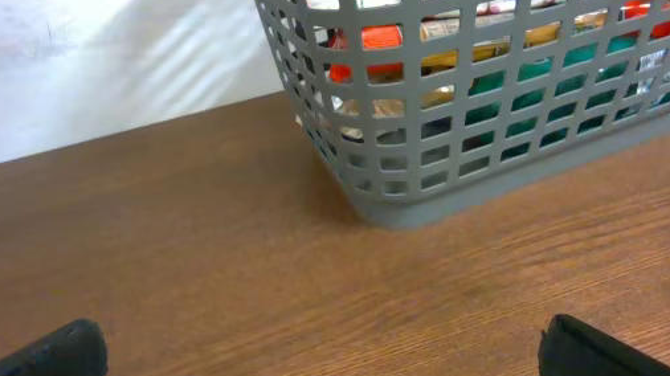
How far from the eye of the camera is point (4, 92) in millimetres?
522

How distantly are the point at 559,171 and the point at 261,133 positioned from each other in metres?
0.326

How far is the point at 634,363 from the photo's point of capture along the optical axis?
6.9cm

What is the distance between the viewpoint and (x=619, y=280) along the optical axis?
0.932 feet

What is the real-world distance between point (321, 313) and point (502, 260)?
0.448ft

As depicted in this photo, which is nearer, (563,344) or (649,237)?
(563,344)

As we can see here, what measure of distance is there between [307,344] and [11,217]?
375 millimetres

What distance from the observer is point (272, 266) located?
13.42 inches

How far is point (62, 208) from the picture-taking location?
0.453m

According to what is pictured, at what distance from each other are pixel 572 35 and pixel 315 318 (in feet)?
0.824

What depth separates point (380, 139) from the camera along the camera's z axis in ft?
0.961

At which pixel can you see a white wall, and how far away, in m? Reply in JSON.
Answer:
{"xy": [66, 43], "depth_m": 0.512}

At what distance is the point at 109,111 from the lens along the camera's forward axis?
0.569 m

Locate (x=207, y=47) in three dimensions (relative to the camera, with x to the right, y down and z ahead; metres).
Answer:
(-0.166, -0.183, 0.557)

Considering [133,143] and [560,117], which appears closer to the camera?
[560,117]

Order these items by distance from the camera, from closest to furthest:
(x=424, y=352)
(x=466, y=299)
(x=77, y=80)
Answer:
1. (x=424, y=352)
2. (x=466, y=299)
3. (x=77, y=80)

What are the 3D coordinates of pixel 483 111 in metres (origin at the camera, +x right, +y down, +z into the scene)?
(0.102, -0.052, 0.296)

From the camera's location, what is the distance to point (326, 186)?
0.415 meters
